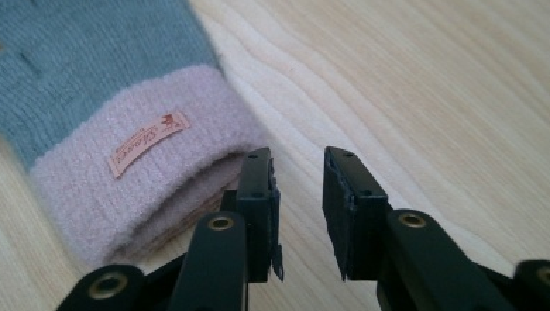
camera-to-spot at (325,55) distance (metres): 0.178
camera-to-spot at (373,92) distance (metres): 0.172
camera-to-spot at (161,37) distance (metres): 0.160
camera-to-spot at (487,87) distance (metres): 0.181
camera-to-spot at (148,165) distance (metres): 0.105
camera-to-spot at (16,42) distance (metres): 0.146
